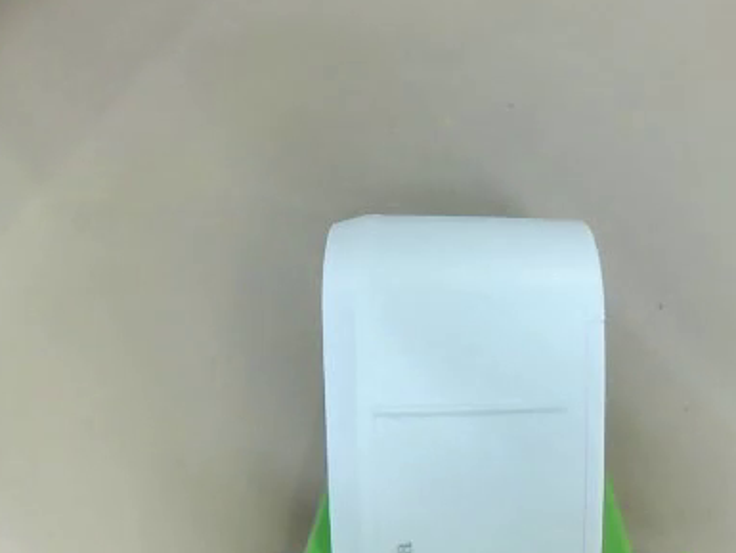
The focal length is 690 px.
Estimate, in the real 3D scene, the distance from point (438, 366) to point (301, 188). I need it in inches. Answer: Estimated: 3.8 in.
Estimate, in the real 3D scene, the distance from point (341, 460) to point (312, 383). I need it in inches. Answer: Estimated: 3.2 in.
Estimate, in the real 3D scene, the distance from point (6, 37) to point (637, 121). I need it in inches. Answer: Estimated: 7.9 in.
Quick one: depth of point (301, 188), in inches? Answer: Point (301, 188) sits about 7.3 in away.
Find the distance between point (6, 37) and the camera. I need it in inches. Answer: Looks like 8.0 in.
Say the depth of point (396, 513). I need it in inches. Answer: Roughly 4.0 in from the viewpoint.
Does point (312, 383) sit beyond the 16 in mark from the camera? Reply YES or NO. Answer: NO
